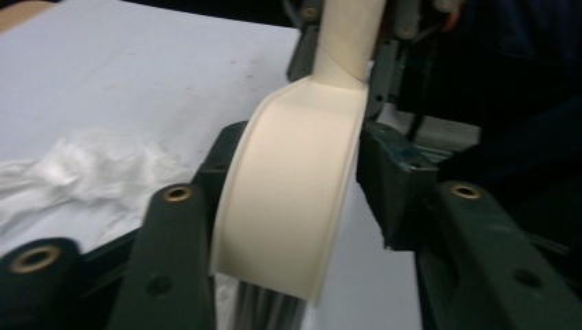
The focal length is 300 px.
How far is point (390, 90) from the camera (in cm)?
14.2
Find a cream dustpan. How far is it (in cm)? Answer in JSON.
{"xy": [283, 190], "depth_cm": 8.2}
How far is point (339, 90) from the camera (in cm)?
11.5
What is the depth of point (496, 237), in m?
0.060
